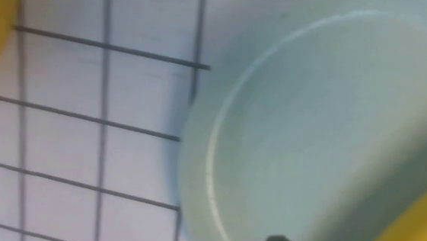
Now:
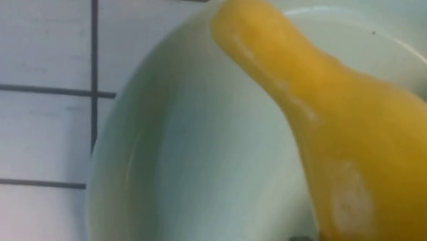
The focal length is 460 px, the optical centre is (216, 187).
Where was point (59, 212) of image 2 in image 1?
[157, 157]
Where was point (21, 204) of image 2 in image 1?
[130, 147]
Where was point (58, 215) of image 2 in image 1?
[156, 159]
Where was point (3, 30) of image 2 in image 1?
[133, 7]
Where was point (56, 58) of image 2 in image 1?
[170, 32]
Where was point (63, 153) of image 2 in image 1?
[166, 110]
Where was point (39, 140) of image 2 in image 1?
[149, 97]
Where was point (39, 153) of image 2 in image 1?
[148, 108]
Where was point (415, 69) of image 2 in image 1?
out of view
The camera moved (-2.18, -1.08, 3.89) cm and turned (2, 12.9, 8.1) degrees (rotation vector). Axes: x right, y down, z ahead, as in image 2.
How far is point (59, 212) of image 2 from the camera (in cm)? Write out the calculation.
Same point in image 1: (157, 157)
Lens distortion: small
Without the rotation = (157, 157) rotated by (-2, -12.9, -8.1) degrees = (44, 189)
Shift in y = 189 - 212 = -23 px
Pixels from centre = 189 - 187 = 2 px
Depth = (focal length * move down - pixels from centre * move ahead) / shift = (460 * (-1.08) - 2 * 3.89) / (-23) = (-496.8 - 7.78) / (-23) = -504.58 / (-23) = 21.9 cm
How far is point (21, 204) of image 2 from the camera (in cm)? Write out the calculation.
Same point in image 1: (130, 147)
Lens distortion: small
Without the rotation = (130, 147) rotated by (-2, -12.9, -8.1) degrees = (13, 182)
Shift in y = 182 - 204 = -22 px
Pixels from centre = 182 - 187 = -5 px
Depth = (focal length * move down - pixels from centre * move ahead) / shift = (460 * (-1.08) - (-5) * 3.89) / (-22) = (-496.8 - (-19.45)) / (-22) = -477.35 / (-22) = 21.7 cm
